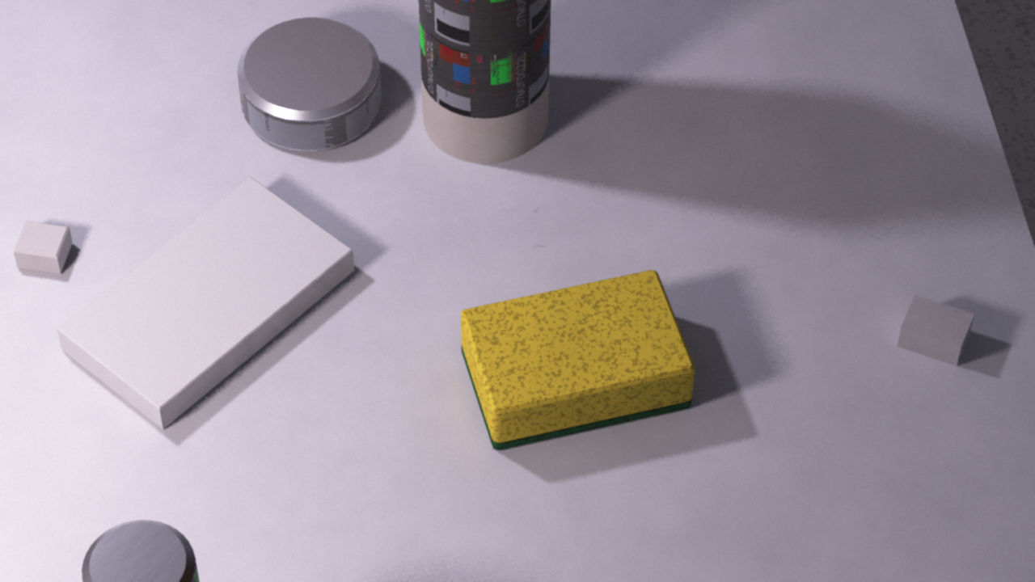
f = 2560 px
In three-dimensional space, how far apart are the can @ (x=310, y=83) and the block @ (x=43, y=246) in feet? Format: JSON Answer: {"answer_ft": 0.6}
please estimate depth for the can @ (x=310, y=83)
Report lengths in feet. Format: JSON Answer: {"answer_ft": 5.0}
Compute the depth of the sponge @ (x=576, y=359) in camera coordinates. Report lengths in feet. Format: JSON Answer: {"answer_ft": 4.6}
